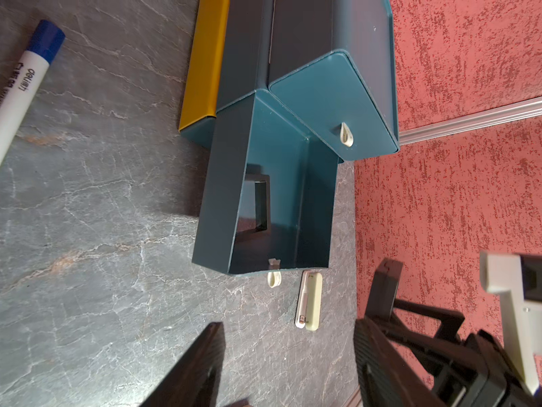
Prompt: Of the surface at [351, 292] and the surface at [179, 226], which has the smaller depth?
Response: The surface at [179, 226]

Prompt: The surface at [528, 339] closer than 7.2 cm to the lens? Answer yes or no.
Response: No

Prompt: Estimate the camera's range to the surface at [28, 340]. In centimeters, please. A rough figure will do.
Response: About 20 cm

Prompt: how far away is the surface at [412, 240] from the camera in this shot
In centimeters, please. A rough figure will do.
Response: About 70 cm

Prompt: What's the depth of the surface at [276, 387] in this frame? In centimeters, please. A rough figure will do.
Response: About 41 cm

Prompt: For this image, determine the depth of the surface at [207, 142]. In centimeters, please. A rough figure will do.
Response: About 31 cm

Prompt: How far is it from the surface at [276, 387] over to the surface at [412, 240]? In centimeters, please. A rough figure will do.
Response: About 57 cm

